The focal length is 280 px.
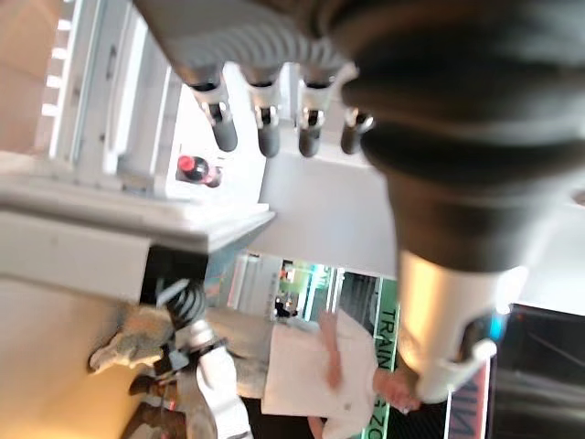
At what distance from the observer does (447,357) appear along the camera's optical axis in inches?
3.79

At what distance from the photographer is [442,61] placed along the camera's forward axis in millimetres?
47

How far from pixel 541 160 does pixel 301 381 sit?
1.353 meters

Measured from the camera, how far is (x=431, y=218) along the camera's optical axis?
6.5cm

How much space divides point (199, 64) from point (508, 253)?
9.8 cm

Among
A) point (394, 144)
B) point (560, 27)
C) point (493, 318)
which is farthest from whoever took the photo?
point (493, 318)

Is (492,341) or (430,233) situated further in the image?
(492,341)

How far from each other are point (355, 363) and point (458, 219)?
1354mm

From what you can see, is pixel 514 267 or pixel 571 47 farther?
pixel 514 267

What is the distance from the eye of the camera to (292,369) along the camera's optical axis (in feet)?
4.070

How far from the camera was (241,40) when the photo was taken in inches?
2.82

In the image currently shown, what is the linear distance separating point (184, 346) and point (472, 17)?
17.82 inches

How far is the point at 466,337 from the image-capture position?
0.088 metres

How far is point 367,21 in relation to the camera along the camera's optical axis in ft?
0.165

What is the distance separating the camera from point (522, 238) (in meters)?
0.062

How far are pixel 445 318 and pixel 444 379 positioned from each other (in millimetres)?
38

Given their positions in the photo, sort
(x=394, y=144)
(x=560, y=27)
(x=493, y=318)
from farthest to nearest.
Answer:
(x=493, y=318) > (x=394, y=144) > (x=560, y=27)

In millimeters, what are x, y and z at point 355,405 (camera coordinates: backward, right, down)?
(-1247, 244, 740)

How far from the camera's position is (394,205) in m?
0.073

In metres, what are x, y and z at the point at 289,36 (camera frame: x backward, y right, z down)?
(-0.068, -0.002, -0.047)

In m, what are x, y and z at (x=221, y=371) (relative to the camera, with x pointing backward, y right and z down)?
(-0.400, -0.108, 0.190)

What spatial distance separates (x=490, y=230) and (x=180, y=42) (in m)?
0.089

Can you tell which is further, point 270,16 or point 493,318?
point 493,318
